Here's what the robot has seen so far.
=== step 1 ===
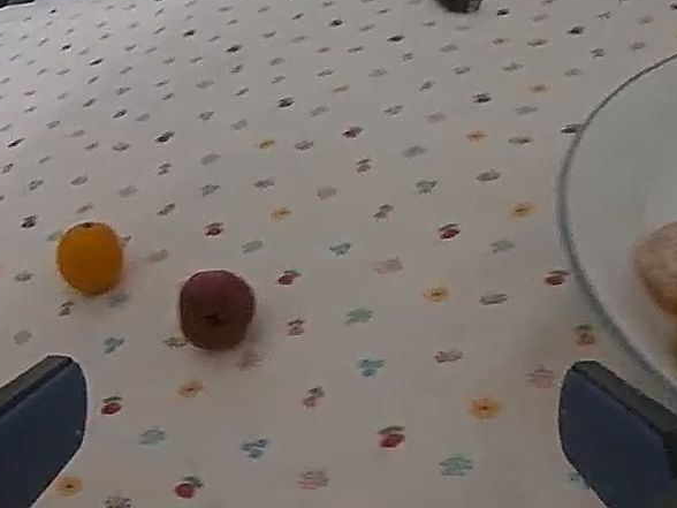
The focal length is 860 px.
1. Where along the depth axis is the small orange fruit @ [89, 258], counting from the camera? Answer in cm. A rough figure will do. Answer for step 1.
29
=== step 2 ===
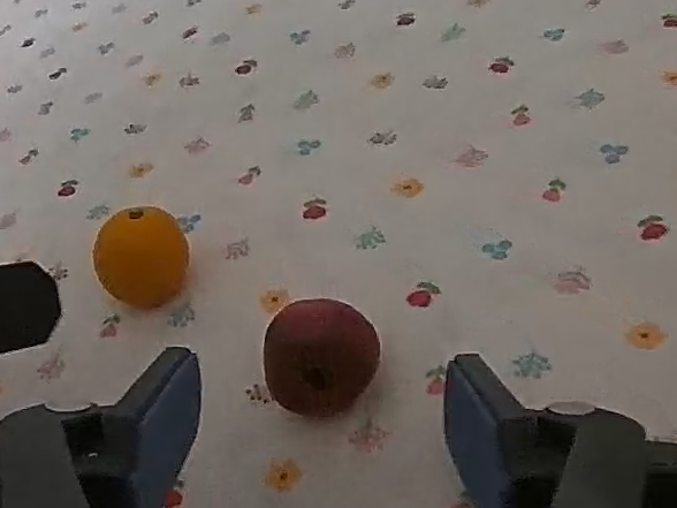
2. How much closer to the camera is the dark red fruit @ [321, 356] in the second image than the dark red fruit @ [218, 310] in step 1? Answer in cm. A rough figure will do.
9
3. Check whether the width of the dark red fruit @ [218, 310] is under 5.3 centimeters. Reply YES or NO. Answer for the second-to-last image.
YES
